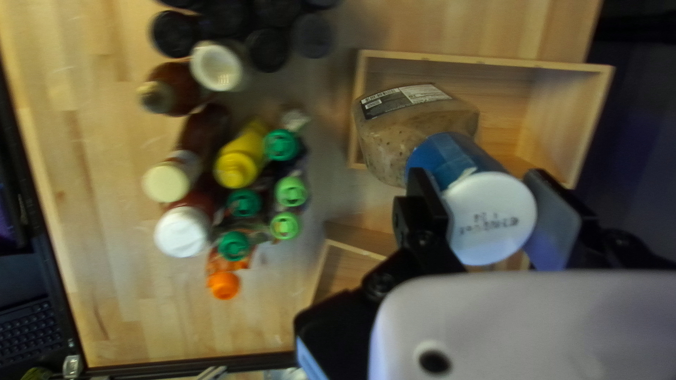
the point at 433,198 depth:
14.2 cm
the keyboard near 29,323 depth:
80.2 cm
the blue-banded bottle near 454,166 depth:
16.3 cm
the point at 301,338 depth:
10.0 cm
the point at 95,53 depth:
46.0 cm
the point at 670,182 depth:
57.4 cm
